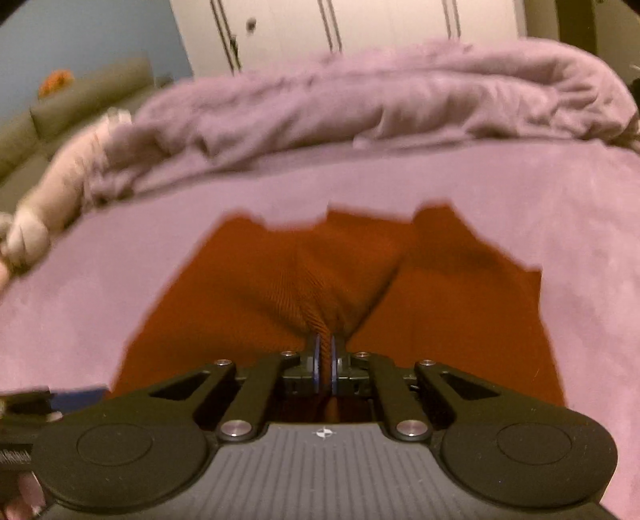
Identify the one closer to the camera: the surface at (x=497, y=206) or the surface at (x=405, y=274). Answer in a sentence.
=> In this photo, of the surface at (x=497, y=206) and the surface at (x=405, y=274), the one closer to the camera is the surface at (x=405, y=274).
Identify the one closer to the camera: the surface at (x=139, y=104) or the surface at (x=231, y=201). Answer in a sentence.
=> In this photo, of the surface at (x=139, y=104) and the surface at (x=231, y=201), the one closer to the camera is the surface at (x=231, y=201).
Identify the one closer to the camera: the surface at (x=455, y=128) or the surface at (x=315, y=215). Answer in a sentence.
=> In this photo, of the surface at (x=455, y=128) and the surface at (x=315, y=215), the one closer to the camera is the surface at (x=315, y=215).
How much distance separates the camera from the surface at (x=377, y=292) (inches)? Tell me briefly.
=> The surface at (x=377, y=292) is at a depth of 7.3 inches.
